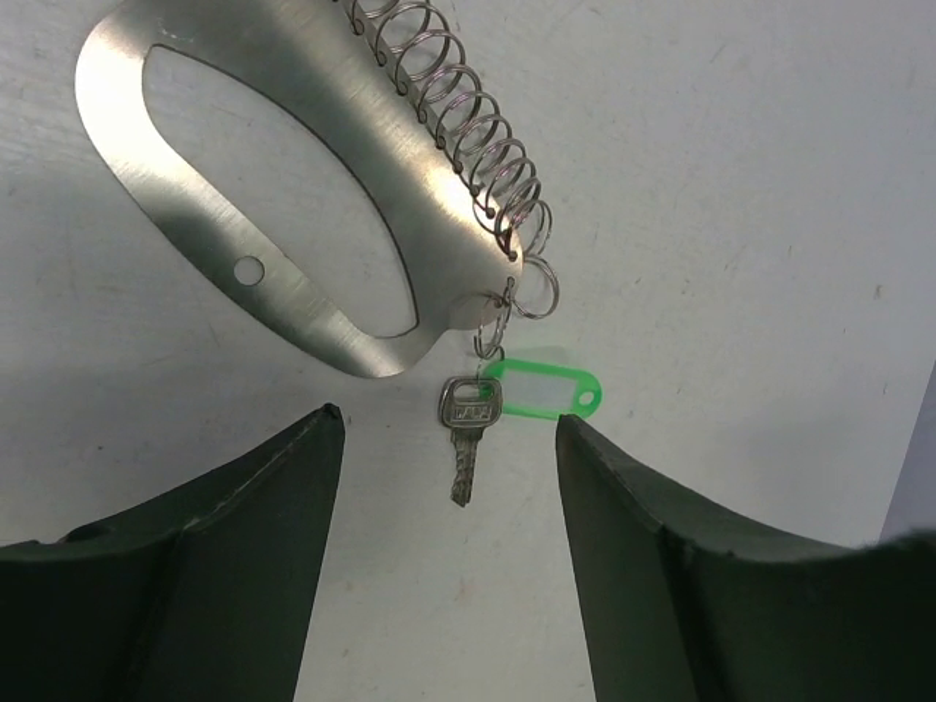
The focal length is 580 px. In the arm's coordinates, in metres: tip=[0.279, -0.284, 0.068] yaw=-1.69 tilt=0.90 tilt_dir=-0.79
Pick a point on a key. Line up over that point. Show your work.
Key: pixel (473, 401)
Spot straight below the gripper: (356, 381)
Offset right in the picture ~ 0.046 m
Offset up in the picture ~ -0.015 m
Picture right, in the arm's axes = (cos(yaw), sin(yaw)) = (cos(-1.69), sin(-1.69)) = (-0.119, -0.993)
Picture up, in the arm's axes = (-sin(yaw), cos(yaw)) = (0.993, -0.119)
Move = offset right * picture right + offset up * picture up = 0.046 * (-0.119, -0.993) + (-0.015) * (0.993, -0.119) = (-0.020, -0.044) m
Goal = tip + move = (0.279, -0.284) + (-0.020, -0.044) = (0.259, -0.328) m
Distance to move = sqrt((-0.020)**2 + (-0.044)**2) = 0.048 m
Already lined up (within 0.02 m)? 0.048 >= 0.02, so no
